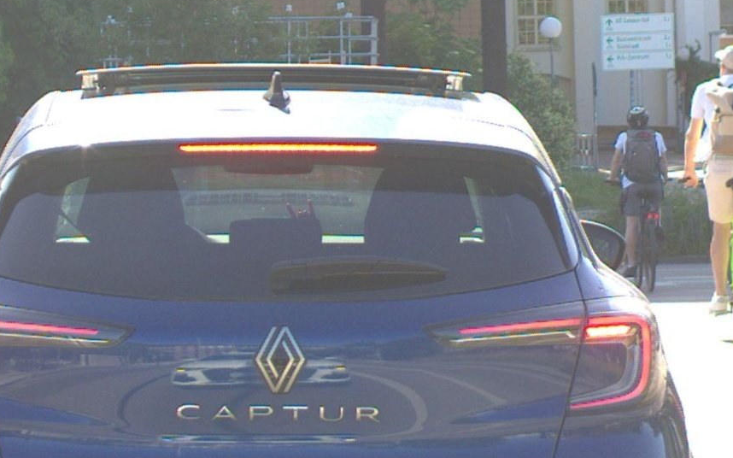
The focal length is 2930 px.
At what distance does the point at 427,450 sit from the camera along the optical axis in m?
5.63

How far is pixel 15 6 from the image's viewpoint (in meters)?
60.7

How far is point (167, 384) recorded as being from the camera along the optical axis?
5627 millimetres

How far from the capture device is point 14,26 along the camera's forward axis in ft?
179

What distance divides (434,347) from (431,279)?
132 millimetres

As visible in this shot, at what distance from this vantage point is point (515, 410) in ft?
18.6

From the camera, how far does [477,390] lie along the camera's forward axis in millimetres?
5680

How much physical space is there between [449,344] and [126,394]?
630 mm

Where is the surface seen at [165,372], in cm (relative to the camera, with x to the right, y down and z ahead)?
(-39, 27, 563)

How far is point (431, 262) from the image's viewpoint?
579cm

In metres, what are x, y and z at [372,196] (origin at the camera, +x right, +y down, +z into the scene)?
(0.01, -0.06, 5.82)

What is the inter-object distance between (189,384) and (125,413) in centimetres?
14

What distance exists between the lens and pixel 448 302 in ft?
18.6

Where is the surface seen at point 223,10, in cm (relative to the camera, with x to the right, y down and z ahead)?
(-201, -305, 4113)

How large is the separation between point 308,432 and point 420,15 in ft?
192

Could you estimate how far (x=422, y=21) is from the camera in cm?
6371
